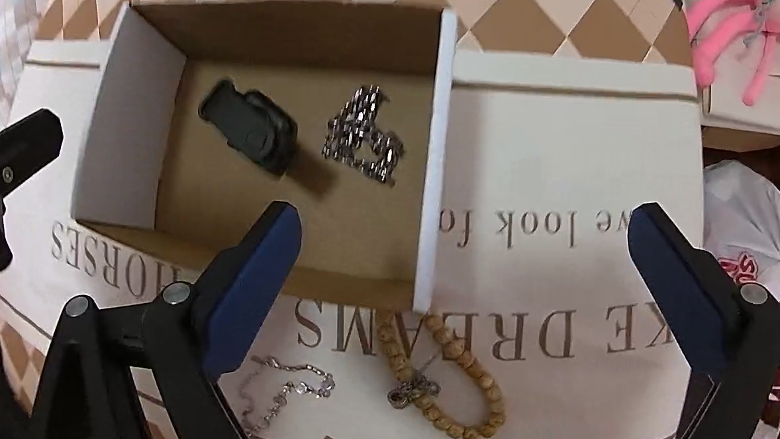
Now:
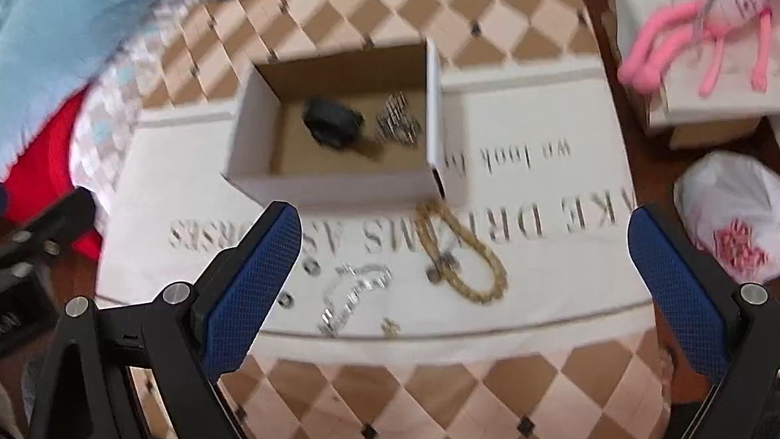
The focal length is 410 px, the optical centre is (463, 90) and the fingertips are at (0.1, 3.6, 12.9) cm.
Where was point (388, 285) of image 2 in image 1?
[329, 393]
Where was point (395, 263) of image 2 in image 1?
[341, 367]
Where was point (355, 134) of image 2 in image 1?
[288, 151]
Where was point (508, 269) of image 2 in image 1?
[509, 399]
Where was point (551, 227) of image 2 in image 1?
[584, 343]
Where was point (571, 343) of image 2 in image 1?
out of view
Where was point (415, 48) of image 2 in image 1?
[420, 13]
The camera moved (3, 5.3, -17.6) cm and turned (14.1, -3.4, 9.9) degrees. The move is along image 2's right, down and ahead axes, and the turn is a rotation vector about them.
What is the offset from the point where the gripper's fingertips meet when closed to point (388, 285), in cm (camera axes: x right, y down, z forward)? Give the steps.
Same point in image 1: (329, 393)
Lens distortion: too large to triangulate
Depth ≈ 30.0 cm
Right of the camera ≈ -6.0 cm
Down from the camera ≈ 15.7 cm
Offset = (right, down, depth) − fingertips = (-6.0, 15.7, 30.0) − (0.1, 3.6, 12.9) = (-6.1, 12.1, 17.1) cm
If I closed now, would that point be between the fingertips? no
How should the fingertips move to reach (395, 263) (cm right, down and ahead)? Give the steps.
Same point in image 1: (341, 367)
Lens distortion: too large to triangulate
Depth ≈ 31.1 cm
Right of the camera ≈ -5.5 cm
Down from the camera ≈ 14.1 cm
Offset = (right, down, depth) − fingertips = (-5.5, 14.1, 31.1) − (0.1, 3.6, 12.9) = (-5.6, 10.5, 18.2) cm
If I closed now, would that point be between the fingertips? no
